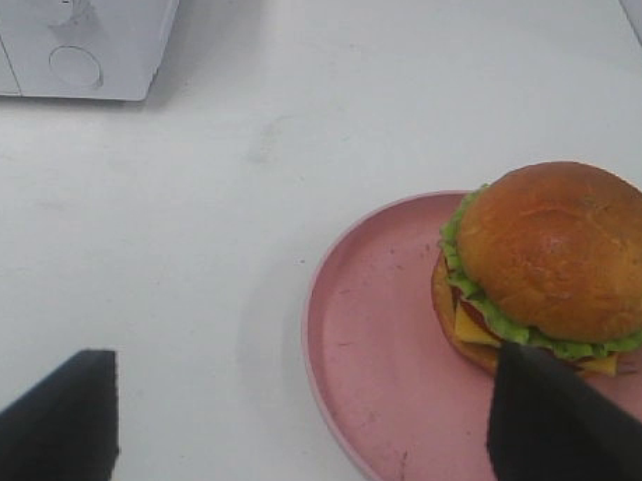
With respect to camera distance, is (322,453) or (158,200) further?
(158,200)

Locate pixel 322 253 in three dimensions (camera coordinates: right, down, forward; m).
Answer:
(0.001, 0.008, 0.449)

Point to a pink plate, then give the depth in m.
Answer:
[382,385], 0.384 m

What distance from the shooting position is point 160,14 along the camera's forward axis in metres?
0.54

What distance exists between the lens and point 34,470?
85 mm

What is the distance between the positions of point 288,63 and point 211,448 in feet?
1.10

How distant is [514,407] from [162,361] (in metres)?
0.31

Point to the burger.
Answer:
[557, 264]

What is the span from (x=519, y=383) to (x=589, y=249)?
0.24 metres

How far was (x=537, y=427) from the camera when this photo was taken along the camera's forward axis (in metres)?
0.10

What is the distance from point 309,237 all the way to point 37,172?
201 millimetres

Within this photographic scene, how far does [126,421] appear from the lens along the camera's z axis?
0.37 meters

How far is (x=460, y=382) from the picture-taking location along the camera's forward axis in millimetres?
388

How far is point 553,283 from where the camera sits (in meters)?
0.33

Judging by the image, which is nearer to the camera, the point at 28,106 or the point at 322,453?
the point at 322,453

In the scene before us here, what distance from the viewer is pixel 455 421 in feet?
1.22

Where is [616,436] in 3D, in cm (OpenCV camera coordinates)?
(3.6, 2.4, 8.8)

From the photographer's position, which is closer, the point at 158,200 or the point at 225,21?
the point at 158,200

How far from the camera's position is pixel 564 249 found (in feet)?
1.09
